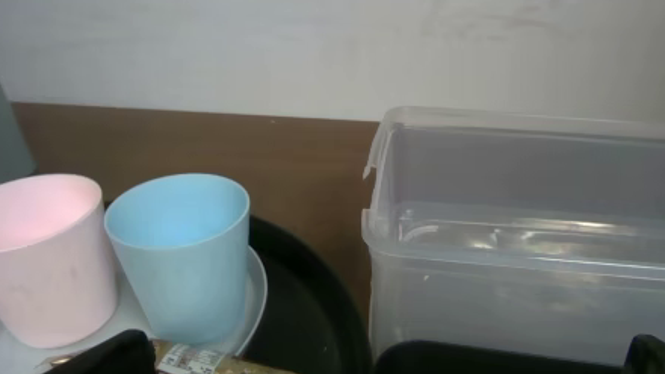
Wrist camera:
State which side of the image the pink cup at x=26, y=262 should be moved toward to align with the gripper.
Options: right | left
right
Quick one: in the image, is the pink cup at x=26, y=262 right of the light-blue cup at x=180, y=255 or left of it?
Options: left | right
left
